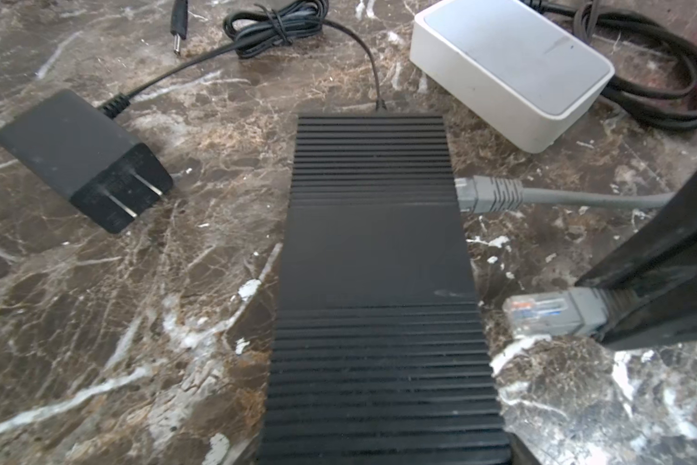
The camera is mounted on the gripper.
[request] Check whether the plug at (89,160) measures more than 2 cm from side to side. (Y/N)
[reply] Y
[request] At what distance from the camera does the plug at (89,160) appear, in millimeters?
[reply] Somewhere near 124 mm.
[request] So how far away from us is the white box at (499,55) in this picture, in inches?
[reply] 6.8 in, roughly.
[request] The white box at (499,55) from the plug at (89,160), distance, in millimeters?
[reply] Somewhere around 202 mm.
